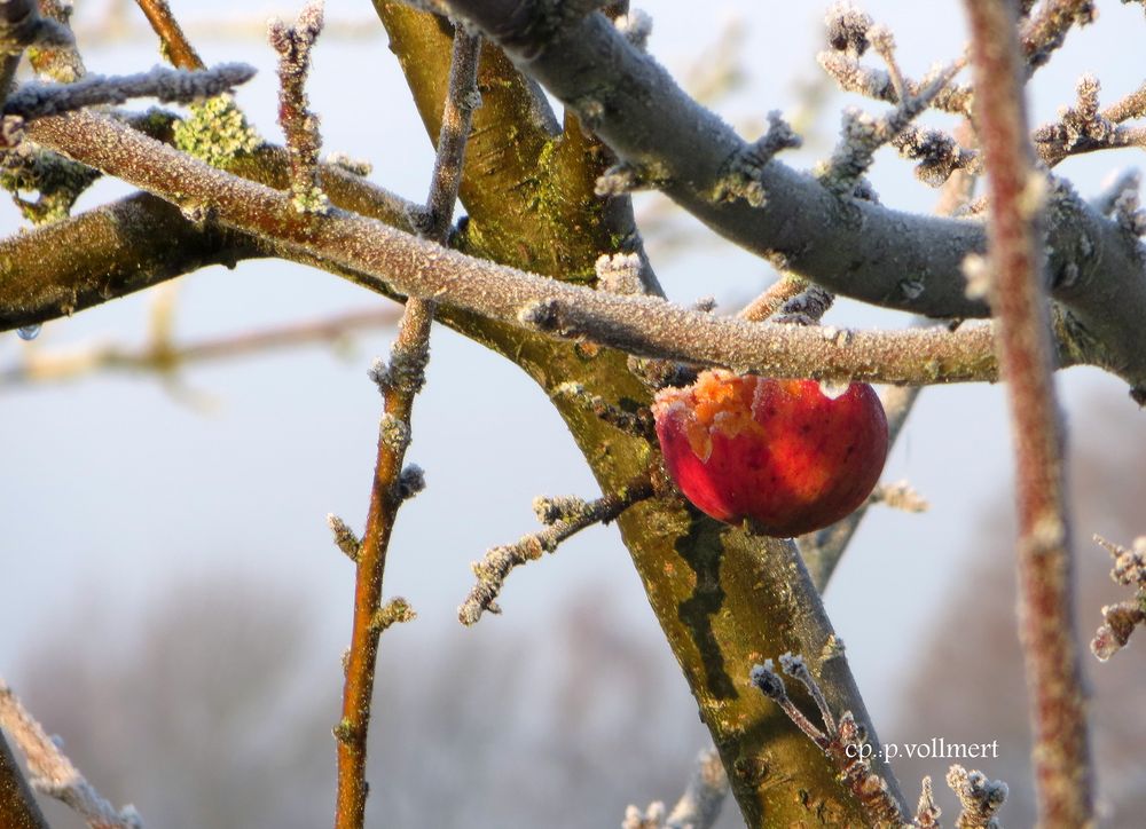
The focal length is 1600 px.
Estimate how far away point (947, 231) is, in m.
0.371
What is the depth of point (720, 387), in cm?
47.3
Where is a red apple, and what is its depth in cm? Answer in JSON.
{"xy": [771, 449], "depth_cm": 47.2}
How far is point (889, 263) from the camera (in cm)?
36.5
